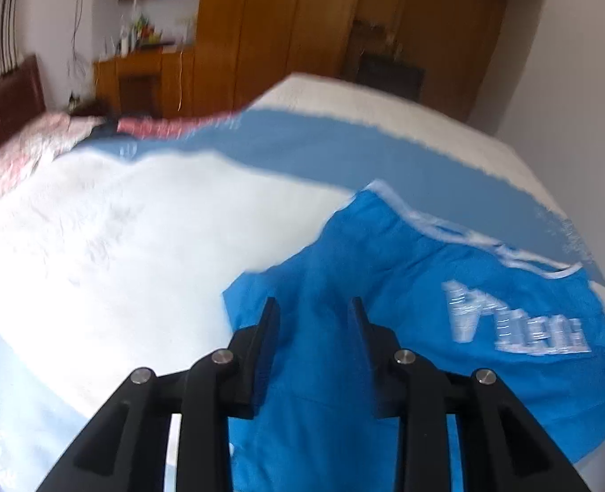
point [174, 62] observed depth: 144 cm.
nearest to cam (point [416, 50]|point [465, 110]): Point [416, 50].
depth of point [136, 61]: 139 cm.
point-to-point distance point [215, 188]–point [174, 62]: 187 cm.
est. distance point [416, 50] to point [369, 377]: 235 cm.
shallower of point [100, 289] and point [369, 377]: Point [369, 377].
